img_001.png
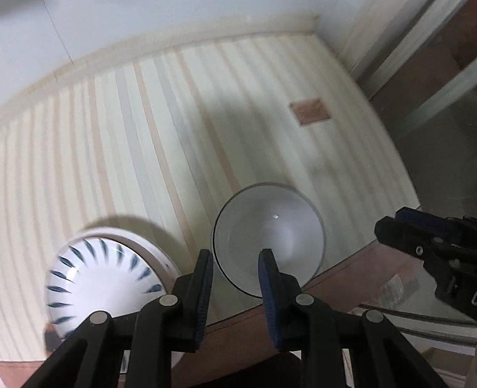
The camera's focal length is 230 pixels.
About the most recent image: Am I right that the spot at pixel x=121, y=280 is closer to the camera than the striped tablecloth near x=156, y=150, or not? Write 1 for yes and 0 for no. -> 1
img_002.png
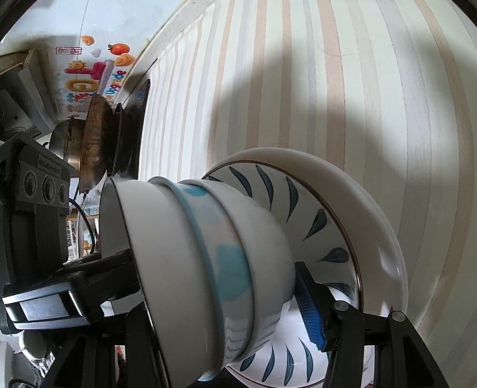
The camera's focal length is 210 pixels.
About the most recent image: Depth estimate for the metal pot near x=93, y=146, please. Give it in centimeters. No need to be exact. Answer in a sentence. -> Relative to the camera, the metal pot near x=93, y=146 sits at a depth of 39 cm.
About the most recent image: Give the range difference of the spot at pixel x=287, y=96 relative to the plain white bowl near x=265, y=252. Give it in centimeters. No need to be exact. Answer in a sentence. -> Relative to the camera, the spot at pixel x=287, y=96 is deeper than the plain white bowl near x=265, y=252 by 6 cm.
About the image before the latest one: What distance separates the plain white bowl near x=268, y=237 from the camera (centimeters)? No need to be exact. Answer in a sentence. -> By my estimate, the plain white bowl near x=268, y=237 is 28 cm from the camera.
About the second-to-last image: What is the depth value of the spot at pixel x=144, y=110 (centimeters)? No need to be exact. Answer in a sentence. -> The spot at pixel x=144, y=110 appears at a camera distance of 34 cm.
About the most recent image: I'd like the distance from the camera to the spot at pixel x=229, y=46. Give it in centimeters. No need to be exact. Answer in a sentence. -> Along the camera's viewing axis, the spot at pixel x=229, y=46 is 20 cm out.
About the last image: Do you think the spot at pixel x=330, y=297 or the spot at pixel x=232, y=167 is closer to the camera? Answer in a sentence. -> Of the spot at pixel x=232, y=167 and the spot at pixel x=330, y=297, the one nearer the lens is the spot at pixel x=330, y=297.
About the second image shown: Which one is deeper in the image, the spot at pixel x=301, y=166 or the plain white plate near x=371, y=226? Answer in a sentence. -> Checking the plain white plate near x=371, y=226 against the spot at pixel x=301, y=166, the farther from the camera turns out to be the spot at pixel x=301, y=166.
